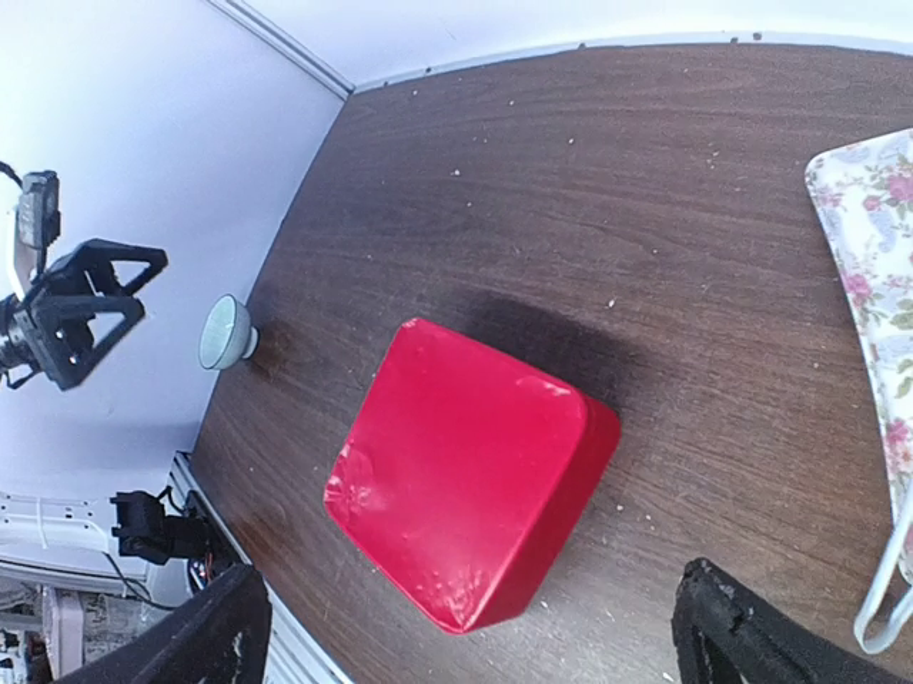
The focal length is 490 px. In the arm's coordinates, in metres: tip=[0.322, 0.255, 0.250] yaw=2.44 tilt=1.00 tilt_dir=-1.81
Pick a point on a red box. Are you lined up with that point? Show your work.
Red box: pixel (474, 459)
Where the gripper would land if it went straight down: (686, 548)
Offset right in the picture: about -0.119 m
Offset up in the picture: about 0.071 m
Picture right, in the arm's axes = (cos(yaw), sin(yaw)) = (cos(2.44), sin(2.44)) = (-0.764, 0.645)
Picture up, in the arm's axes = (-sin(yaw), cos(yaw)) = (-0.645, -0.764)
Move = offset right * picture right + offset up * picture up = -0.119 * (-0.764, 0.645) + 0.071 * (-0.645, -0.764) = (0.045, -0.131) m
Target = tip + move = (0.322, 0.255) + (0.045, -0.131) = (0.367, 0.124) m
Distance to move = sqrt(0.045^2 + (-0.131)^2) = 0.139 m
Lined up (within 0.02 m)? 0.139 >= 0.02, so no
